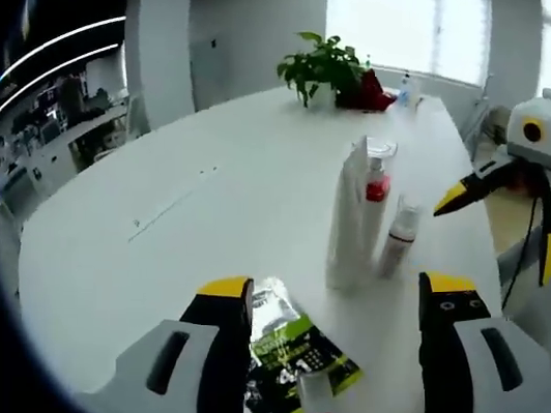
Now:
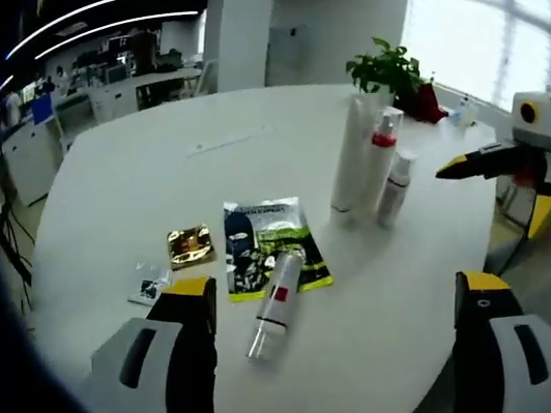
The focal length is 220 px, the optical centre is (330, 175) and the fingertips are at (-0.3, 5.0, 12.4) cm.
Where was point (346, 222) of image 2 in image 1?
[346, 288]
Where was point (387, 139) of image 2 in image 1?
[381, 187]
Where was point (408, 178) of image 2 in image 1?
[414, 231]
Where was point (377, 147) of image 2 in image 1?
[374, 202]
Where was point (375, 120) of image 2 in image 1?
[365, 169]
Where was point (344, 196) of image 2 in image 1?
[341, 267]
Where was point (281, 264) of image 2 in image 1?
[306, 389]
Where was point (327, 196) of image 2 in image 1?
[319, 269]
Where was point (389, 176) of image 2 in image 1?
[391, 230]
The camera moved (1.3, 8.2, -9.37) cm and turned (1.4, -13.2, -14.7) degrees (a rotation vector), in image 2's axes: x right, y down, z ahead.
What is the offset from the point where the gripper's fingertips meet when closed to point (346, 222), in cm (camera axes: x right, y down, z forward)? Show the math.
In image 1: (346, 288)
Lens distortion: too large to triangulate
Depth ≈ 31.5 cm
Right of the camera = (x - centre x) × depth / focal length = (346 - 330) × 31.5 / 220 = 2.3 cm
Down from the camera = (y - centre y) × depth / focal length = (222 - 175) × 31.5 / 220 = 6.7 cm
Offset = (right, down, depth) - fingertips = (2.3, 6.7, 31.5) - (-0.3, 5.0, 12.4) = (2.6, 1.7, 19.1) cm
Between the fingers? no
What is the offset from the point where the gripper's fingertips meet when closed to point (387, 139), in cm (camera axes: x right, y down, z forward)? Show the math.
In image 1: (381, 187)
Lens distortion: small
Corrected for the turn = (381, 187) rotated by (-1.4, 13.2, 14.7) degrees = (432, 214)
Parallax in y = 214 - 139 = 75 px
Pixels from centre = 214 - 175 = 39 px
Depth = (focal length × move down - pixels from centre × move ahead) / parallax = (220 × 8.2 - 39 × (-9.37)) / 75 = (1804 - (-365.43)) / 75 = 2169.43 / 75 = 28.9 cm
Right of the camera ≈ 7.8 cm
Down from the camera ≈ -5.0 cm
Offset = (right, down, depth) - fingertips = (7.8, -5.0, 28.9) - (-0.3, 5.0, 12.4) = (8.1, -10.0, 16.5) cm
Between the fingers? no
